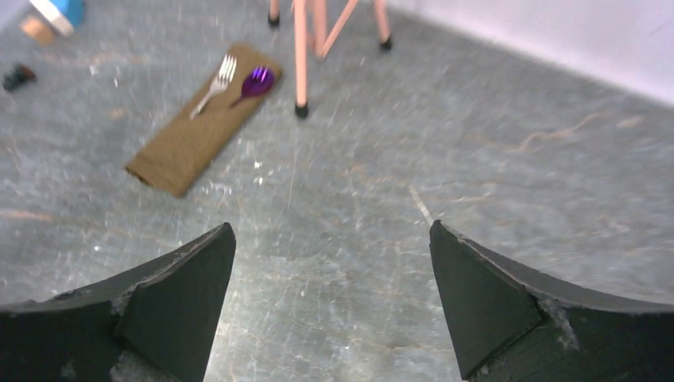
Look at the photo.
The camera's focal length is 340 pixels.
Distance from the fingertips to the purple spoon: 40.1 centimetres.
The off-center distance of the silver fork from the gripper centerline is 16.6 centimetres to the left.
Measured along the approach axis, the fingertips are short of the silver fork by 36.1 centimetres.
